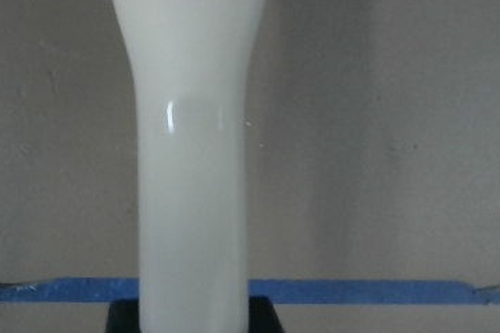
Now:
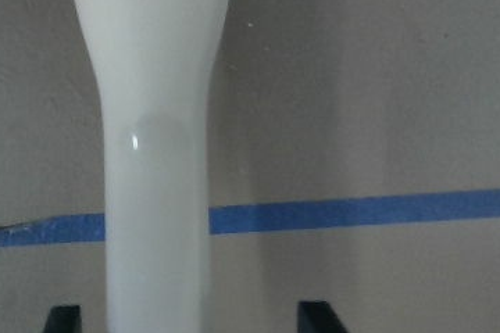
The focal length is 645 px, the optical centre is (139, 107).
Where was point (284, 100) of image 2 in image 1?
[272, 191]
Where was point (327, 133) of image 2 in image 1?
[307, 222]
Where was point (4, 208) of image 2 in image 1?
[14, 267]
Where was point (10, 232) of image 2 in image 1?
[17, 289]
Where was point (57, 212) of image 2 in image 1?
[62, 274]
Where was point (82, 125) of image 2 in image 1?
[93, 199]
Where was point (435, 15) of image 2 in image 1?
[407, 129]
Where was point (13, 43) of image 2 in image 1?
[38, 123]
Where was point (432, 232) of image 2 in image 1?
[391, 314]
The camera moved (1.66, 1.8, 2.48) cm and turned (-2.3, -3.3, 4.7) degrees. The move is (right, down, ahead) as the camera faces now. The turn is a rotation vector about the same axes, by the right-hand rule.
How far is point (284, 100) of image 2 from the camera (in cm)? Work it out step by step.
Match in image 1: (272, 191)
Lens distortion: small
With the camera's turn undone = (272, 191) rotated by (2.3, 3.3, -4.7) degrees = (316, 153)
Parallax in y = 153 − 100 = 53 px
Pixels from centre = 153 − 107 = 46 px
Depth = (focal length × move down − pixels from centre × move ahead) ÷ parallax = (645 × 1.8 − 46 × 2.48) ÷ 53 = (1161 − 114.08) ÷ 53 = 1046.92 ÷ 53 = 19.8 cm
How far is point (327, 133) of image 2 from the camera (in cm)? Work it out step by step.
Match in image 1: (307, 222)
Lens distortion: small
With the camera's turn undone = (307, 222) rotated by (2.3, 3.3, -4.7) degrees = (354, 181)
Parallax in y = 181 − 133 = 48 px
Pixels from centre = 181 − 107 = 74 px
Depth = (focal length × move down − pixels from centre × move ahead) ÷ parallax = (645 × 1.8 − 74 × 2.48) ÷ 48 = (1161 − 183.52) ÷ 48 = 977.48 ÷ 48 = 20.4 cm
